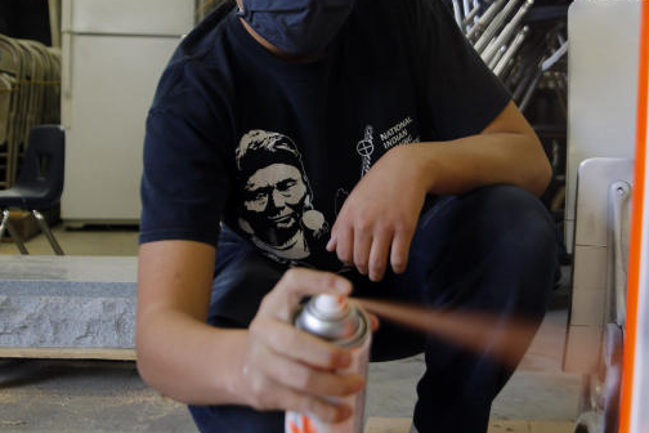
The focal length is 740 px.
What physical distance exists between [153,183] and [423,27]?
0.56m

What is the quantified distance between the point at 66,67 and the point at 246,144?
5.13 m

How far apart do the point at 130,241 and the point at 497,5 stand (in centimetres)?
343

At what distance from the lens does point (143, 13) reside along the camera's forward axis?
5.92m

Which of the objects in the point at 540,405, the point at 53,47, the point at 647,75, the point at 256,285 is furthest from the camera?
the point at 53,47

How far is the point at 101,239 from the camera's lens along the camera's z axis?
562 cm

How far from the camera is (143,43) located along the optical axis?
5.94 meters

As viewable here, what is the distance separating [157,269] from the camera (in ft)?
3.39

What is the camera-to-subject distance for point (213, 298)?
1235mm

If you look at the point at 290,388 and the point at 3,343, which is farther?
the point at 3,343

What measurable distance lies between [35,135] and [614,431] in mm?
3495

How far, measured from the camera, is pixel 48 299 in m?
2.18

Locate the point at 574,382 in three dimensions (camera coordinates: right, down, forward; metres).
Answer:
(0.77, 0.51, 2.23)

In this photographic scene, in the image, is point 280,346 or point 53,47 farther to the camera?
point 53,47

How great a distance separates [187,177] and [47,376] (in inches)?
59.7

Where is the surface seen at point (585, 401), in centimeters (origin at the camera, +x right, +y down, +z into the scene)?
(51, 36, 141)

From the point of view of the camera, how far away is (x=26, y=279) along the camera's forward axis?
2382mm

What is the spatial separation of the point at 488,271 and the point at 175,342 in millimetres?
520

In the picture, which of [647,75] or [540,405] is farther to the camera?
[540,405]

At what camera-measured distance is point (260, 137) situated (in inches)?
49.2

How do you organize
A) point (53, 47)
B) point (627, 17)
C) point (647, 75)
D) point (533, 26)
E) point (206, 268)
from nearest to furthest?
point (647, 75), point (206, 268), point (627, 17), point (533, 26), point (53, 47)

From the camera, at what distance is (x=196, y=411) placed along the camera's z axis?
1261mm

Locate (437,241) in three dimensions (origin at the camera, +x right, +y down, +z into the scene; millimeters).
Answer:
(193, 42, 1248)
